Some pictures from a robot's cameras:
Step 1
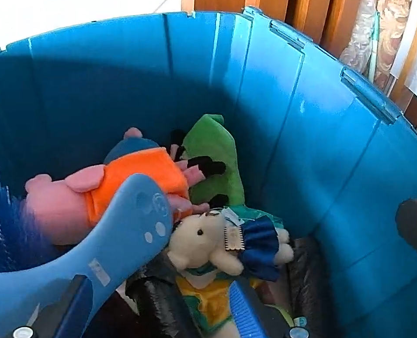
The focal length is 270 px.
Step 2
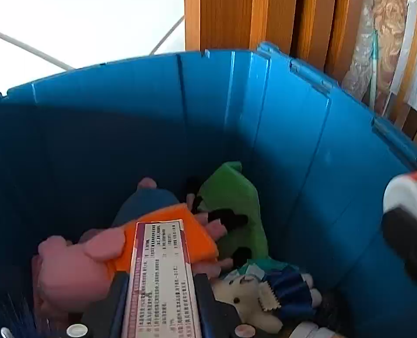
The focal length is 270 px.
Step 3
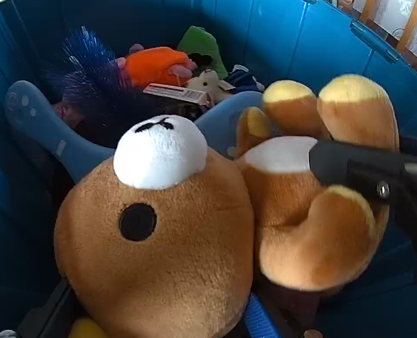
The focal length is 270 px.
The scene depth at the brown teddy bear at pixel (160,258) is 83 millimeters.
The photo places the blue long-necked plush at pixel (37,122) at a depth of 200 millimeters.
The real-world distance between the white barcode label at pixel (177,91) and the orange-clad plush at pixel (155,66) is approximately 65 millimeters.
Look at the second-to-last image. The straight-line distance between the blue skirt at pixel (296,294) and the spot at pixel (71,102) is 291 millimeters.
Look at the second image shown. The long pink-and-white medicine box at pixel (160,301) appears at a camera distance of 91 millimeters.
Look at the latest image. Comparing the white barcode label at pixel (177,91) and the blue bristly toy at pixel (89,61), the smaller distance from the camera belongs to the blue bristly toy.
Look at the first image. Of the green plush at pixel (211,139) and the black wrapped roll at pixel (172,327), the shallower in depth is the black wrapped roll.
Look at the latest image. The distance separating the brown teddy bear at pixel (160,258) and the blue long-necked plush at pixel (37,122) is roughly 192 millimeters.
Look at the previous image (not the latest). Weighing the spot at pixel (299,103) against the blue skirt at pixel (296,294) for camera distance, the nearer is the blue skirt at pixel (296,294).
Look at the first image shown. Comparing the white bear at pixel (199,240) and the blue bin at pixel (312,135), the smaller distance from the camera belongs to the white bear.
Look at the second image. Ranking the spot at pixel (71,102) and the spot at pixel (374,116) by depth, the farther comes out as the spot at pixel (71,102).
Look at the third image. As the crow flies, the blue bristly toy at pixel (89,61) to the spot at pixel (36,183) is 146 millimeters.
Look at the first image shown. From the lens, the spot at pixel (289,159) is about 285 millimeters away.
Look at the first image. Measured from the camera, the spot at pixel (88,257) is 118 millimeters away.
